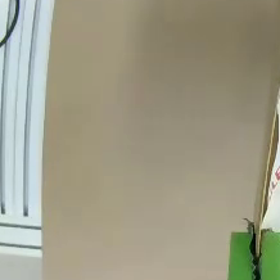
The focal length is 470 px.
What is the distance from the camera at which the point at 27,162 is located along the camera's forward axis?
0.555 meters

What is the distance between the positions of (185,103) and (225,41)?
0.199 ft

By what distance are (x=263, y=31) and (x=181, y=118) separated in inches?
3.93

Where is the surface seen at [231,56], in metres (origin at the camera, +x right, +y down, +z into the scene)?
(0.074, -0.069, 0.371)

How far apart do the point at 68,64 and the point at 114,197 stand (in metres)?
0.122

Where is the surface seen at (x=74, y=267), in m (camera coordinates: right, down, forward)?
(-0.065, 0.121, 0.435)

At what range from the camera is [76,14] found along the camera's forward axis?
0.355m

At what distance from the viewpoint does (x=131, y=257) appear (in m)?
0.434

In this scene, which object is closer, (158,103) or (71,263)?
(158,103)

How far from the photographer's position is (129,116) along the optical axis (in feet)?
1.263

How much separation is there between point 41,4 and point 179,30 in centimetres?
20.0

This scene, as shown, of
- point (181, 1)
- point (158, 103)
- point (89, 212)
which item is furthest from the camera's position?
point (89, 212)

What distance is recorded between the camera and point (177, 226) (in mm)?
424

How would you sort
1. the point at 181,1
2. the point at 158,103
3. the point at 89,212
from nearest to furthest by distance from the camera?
1. the point at 181,1
2. the point at 158,103
3. the point at 89,212

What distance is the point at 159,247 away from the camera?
1.414ft

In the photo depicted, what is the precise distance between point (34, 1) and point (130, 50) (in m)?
0.183

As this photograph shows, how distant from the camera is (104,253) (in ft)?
1.412

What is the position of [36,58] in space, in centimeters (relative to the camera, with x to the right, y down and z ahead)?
(-11.9, -9.0, 51.3)

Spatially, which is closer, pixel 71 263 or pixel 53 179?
pixel 53 179

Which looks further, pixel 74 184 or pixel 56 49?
pixel 74 184

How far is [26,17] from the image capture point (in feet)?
1.622

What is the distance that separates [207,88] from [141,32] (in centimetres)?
7.1

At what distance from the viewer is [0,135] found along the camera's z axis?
0.540 meters
